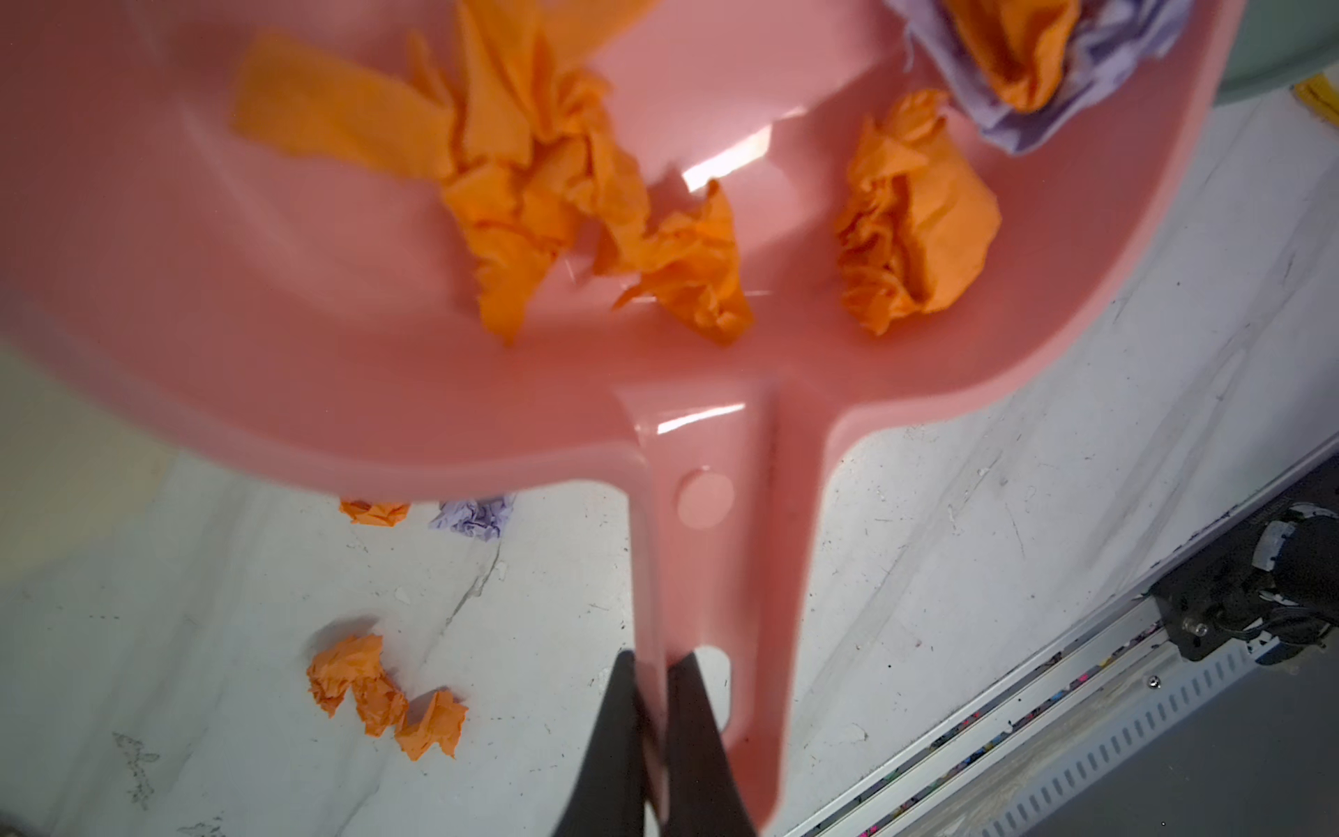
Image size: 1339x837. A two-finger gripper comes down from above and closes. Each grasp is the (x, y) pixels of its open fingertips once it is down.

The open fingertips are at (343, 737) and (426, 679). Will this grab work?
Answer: Yes

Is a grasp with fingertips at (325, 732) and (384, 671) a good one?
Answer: No

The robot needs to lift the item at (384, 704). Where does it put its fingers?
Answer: [[351, 730], [410, 670]]

